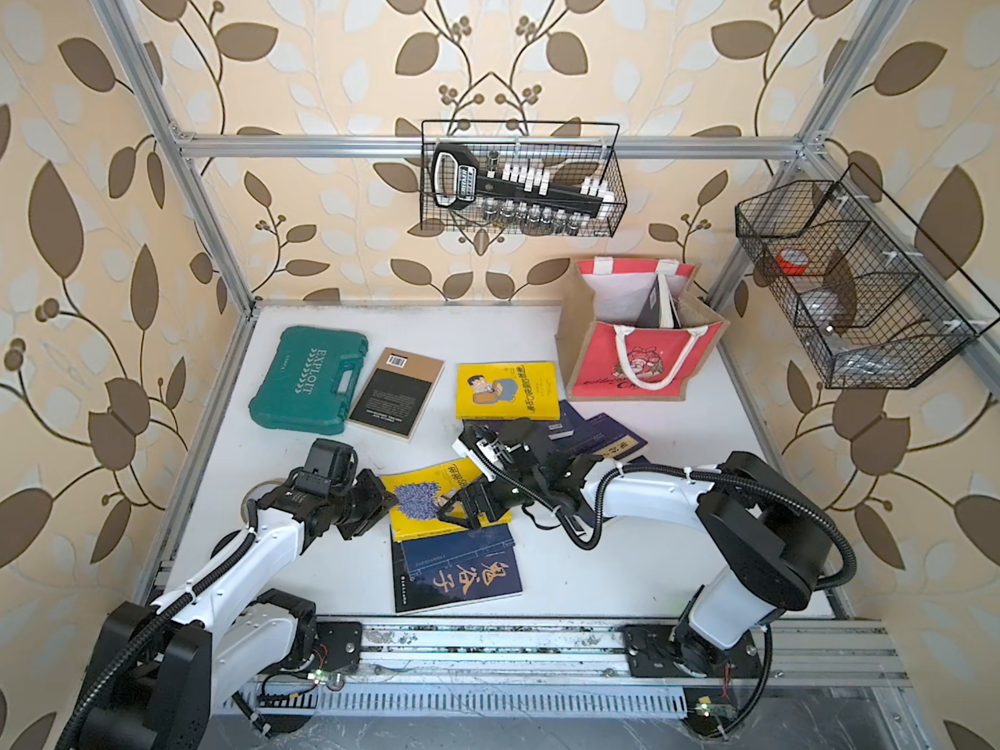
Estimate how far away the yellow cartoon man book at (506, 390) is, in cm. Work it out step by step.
Opposite edges: (456, 390), (557, 390)
Real span ≈ 21.2 cm
Span in pixels = 557 - 456 = 101 px
Focal length ≈ 490 px
Distance = focal length * real span / span in pixels = 490 * 21.2 / 101 = 102.9 cm
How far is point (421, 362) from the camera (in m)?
1.093
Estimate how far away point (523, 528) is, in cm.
87.2
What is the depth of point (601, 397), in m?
1.021
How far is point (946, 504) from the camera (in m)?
0.678
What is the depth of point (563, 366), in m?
1.090
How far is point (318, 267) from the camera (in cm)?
117.7
